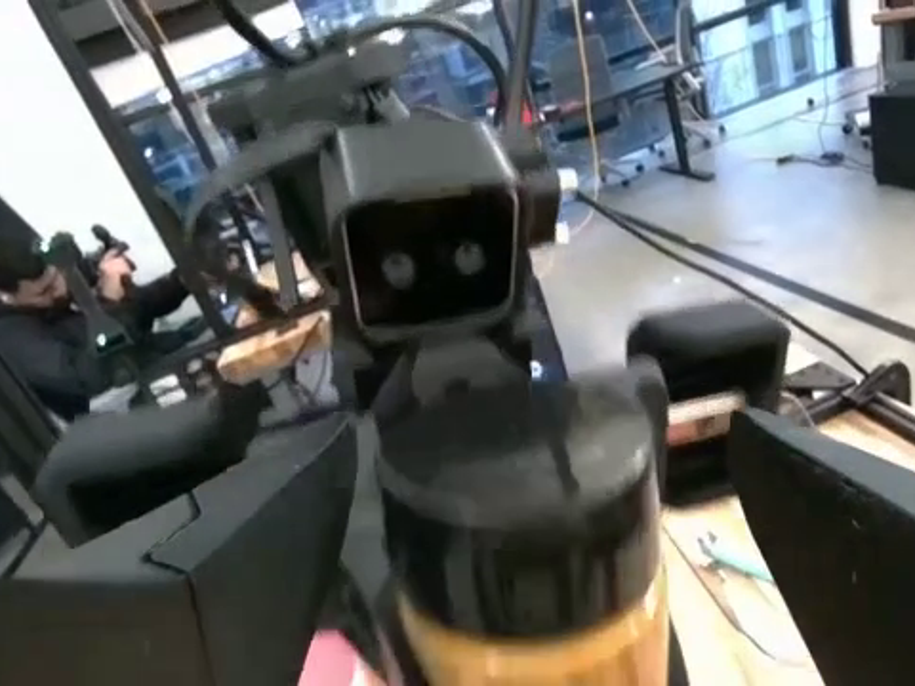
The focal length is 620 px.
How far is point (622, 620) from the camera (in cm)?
8.8
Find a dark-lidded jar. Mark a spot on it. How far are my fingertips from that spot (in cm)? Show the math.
Where the fingertips would meet: at (558, 445), depth ≈ 10.9 cm
Dark-lidded jar: at (515, 467), depth ≈ 8.9 cm
Ahead = object depth − fingertip depth = 8.9 − 10.9 = -2.0 cm
Right of the fingertips ≈ -0.8 cm
Down from the fingertips ≈ 0.0 cm
Total distance = √(ahead² + right² + down²) = √((-2.0)² + (-0.8)² + 0.0²) = 2.2 cm
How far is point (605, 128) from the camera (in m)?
4.803
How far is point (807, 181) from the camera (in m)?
3.829
